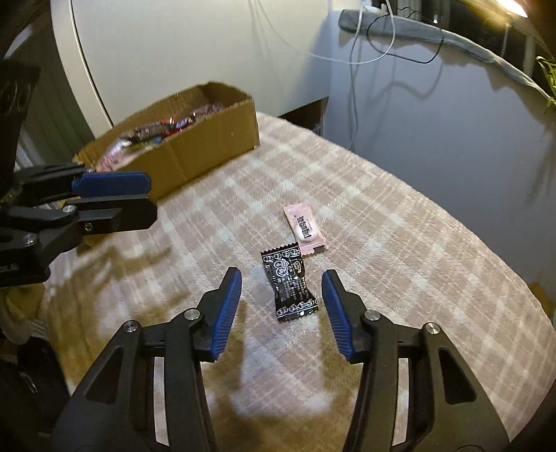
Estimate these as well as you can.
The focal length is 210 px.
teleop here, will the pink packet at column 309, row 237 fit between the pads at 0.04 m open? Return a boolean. True
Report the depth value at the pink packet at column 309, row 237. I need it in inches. 6 in.
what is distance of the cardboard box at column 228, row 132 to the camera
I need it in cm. 21 cm.
